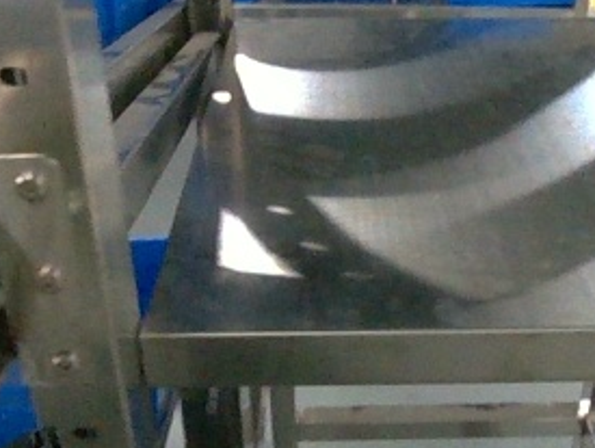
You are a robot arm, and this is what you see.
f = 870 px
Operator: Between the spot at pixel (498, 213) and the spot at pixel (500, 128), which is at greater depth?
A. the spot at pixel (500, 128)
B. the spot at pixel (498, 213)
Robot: A
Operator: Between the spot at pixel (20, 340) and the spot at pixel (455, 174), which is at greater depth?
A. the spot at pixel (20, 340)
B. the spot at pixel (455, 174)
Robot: B
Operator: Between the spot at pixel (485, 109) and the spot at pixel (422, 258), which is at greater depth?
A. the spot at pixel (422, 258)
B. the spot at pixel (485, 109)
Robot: B
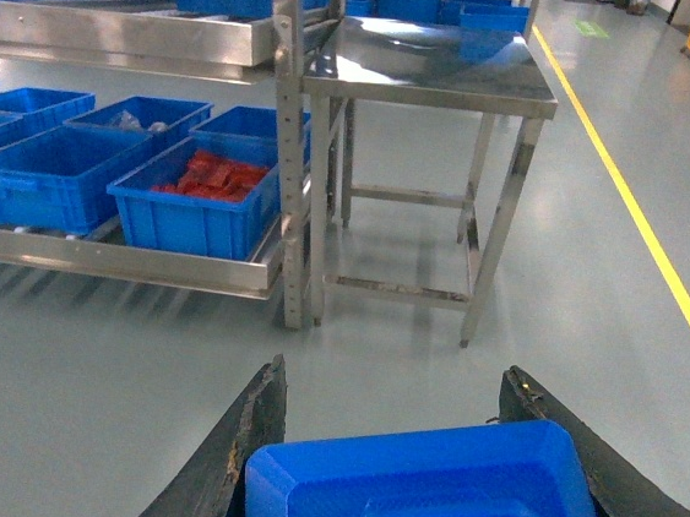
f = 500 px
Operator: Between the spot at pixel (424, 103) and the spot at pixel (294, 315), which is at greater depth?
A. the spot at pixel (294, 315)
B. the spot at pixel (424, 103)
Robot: A
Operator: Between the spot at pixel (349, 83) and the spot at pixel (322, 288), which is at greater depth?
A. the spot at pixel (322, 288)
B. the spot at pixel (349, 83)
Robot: A
